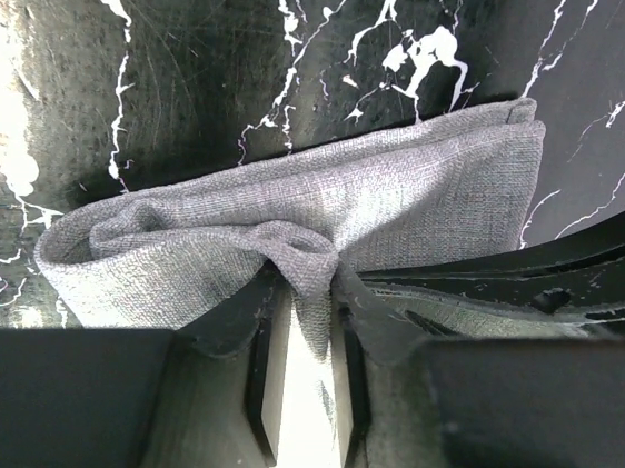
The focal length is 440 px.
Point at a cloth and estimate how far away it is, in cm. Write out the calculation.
Pixel: (433, 191)
Edge pixels: (76, 315), (528, 202)
Span in the image = √((528 - 76)² + (315 - 202)²) = 466 px
Real span ≈ 15.1 cm
Distance from the camera = focal length · real span / span in the image = 440 · 15.1 / 466 = 14.3 cm
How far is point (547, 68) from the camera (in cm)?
14.9
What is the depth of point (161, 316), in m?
0.129
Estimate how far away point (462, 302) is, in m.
0.124
